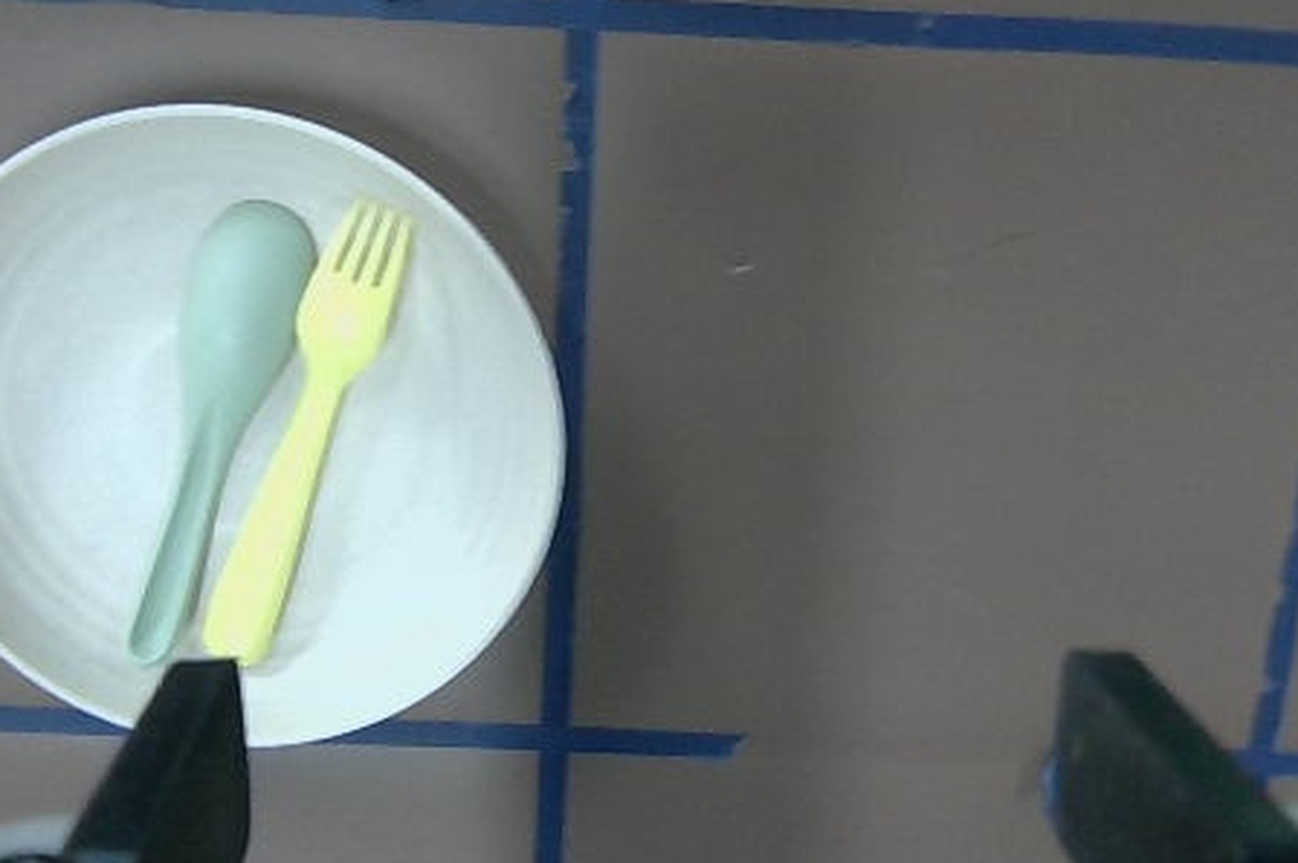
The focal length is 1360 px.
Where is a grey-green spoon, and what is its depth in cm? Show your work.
Pixel: (253, 259)
Endpoints: (153, 661), (267, 203)
Size in the image = √((267 − 153)² + (661 − 203)²) = 472 px
Actual size ≈ 14.9 cm
Distance from the camera = focal length × actual size ÷ size in the image = 1360 × 14.9 ÷ 472 = 42.9 cm
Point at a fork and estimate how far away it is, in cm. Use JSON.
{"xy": [343, 317], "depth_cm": 40.2}
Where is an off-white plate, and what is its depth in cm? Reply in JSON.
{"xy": [27, 403], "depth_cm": 42.2}
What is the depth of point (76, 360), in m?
0.420
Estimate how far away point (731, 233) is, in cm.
41.3
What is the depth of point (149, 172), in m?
0.399
